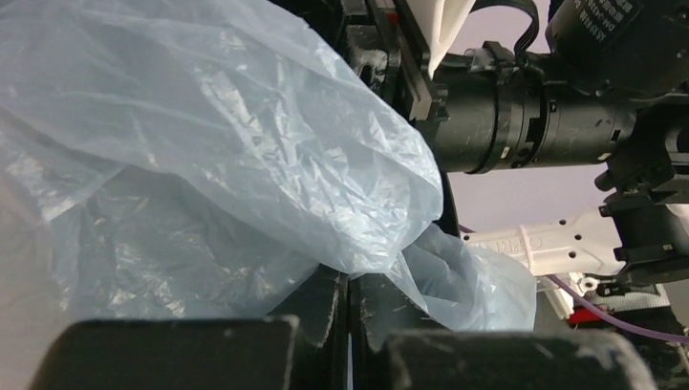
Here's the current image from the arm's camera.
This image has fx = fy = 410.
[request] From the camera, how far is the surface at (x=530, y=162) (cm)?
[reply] 19.7 cm
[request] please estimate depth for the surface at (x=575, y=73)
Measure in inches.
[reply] 6.8 in
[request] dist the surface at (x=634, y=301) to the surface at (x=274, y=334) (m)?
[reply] 4.588 m
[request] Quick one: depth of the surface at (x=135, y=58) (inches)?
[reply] 4.3 in
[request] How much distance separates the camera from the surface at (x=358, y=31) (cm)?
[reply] 15.9 cm
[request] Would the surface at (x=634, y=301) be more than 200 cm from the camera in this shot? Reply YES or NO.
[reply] YES
